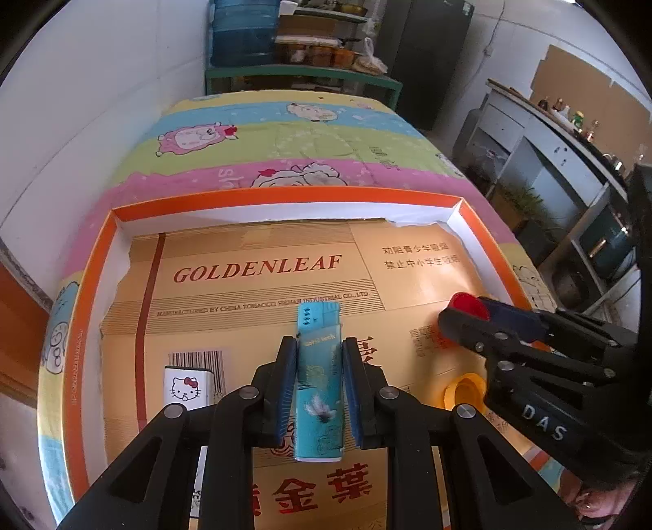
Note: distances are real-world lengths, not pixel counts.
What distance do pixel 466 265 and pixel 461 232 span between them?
37 mm

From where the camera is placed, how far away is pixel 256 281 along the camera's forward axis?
15.3cm

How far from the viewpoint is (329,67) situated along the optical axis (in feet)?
2.527

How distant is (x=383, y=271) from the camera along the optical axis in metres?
0.173

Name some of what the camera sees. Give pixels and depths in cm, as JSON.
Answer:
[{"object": "teal lighter", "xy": [320, 387], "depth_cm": 10.9}, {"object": "white Hello Kitty lighter", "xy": [188, 387], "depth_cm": 9.8}, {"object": "shallow orange-rimmed tray", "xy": [285, 200], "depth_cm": 17.3}, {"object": "red bottle cap", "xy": [469, 305], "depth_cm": 14.6}, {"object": "striped cartoon quilt", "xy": [285, 139], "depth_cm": 28.3}, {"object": "orange cap", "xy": [465, 391], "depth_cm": 12.6}]

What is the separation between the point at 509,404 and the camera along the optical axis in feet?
0.196

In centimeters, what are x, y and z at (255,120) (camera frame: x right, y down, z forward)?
(-9.9, -23.9, 31.6)

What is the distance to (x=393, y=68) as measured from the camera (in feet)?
4.500

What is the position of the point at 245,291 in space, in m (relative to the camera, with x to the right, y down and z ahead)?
(-0.046, 0.008, 0.148)

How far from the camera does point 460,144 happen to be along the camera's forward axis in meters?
1.384

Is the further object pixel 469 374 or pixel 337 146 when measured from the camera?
pixel 337 146

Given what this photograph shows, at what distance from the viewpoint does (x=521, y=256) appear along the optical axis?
0.760 feet

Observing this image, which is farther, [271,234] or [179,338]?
[271,234]

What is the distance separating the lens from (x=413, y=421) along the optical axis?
6.4 centimetres

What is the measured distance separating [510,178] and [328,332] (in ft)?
4.801

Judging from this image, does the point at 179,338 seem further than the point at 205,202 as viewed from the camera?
No

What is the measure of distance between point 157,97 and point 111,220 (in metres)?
0.410

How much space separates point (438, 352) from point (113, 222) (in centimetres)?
24.2
